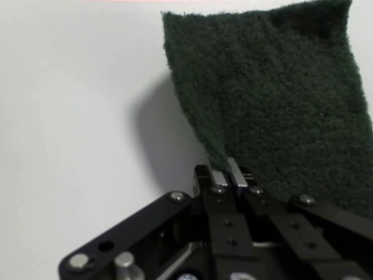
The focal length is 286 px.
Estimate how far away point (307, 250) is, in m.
0.08
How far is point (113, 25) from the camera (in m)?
0.18
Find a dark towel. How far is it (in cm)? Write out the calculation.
Position in the image: (286, 100)
Endpoints: (197, 137), (366, 102)
Size in pixels = sqrt((366 - 197)**2 + (137 - 102)**2) = 173 px
True size ~ 9.9 cm
Depth = focal length * true size / size in pixels = 286 * 9.9 / 173 = 16.4 cm
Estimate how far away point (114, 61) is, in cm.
18.6
